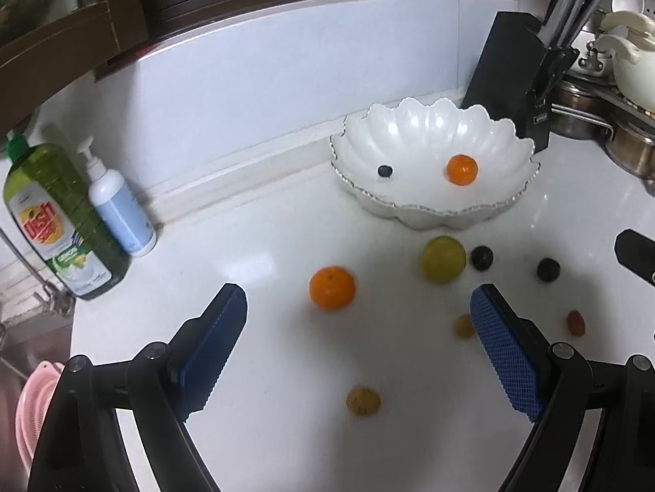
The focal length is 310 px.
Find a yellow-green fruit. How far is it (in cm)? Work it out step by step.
Location: (444, 259)
Edge pixels: (431, 283), (454, 238)
Apparent size = sqrt((454 - 431)**2 + (283 - 238)**2) = 51 px
Physical size ~ 5.2 cm
Distance = focal length * physical size / apparent size = 310 * 5.2 / 51 = 31.6 cm
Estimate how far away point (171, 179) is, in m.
0.413
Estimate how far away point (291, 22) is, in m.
0.369
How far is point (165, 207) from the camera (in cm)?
41.7
